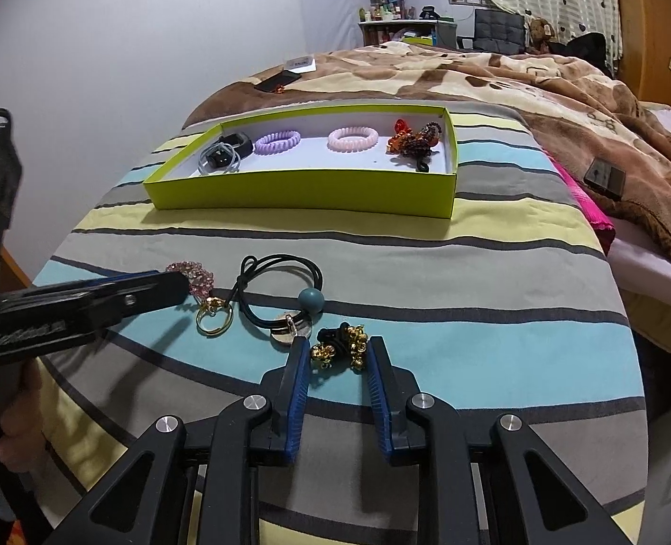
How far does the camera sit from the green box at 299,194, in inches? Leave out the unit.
7.8
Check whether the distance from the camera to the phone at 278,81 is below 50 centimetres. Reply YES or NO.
NO
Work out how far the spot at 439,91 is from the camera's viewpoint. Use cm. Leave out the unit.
59.8
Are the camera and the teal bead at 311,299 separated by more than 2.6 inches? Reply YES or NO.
YES
